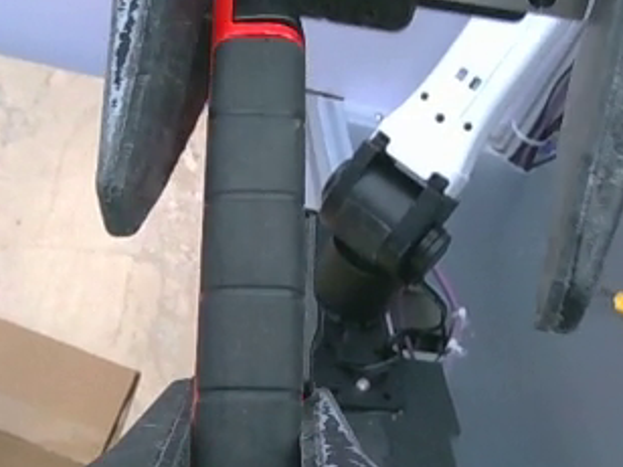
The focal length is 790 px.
Q: So how far away from us is pixel x=209, y=395 in this picture?
a: 63 millimeters b: 116 millimeters
A: b
Q: Estimate how far pixel x=407, y=140 lies from pixel x=29, y=122 in the physical scene.
a: 675 millimeters b: 334 millimeters c: 166 millimeters d: 1362 millimeters
A: b
Q: Estimate depth: pixel x=407, y=140.
a: 2123 millimeters b: 510 millimeters c: 821 millimeters d: 1320 millimeters
A: b
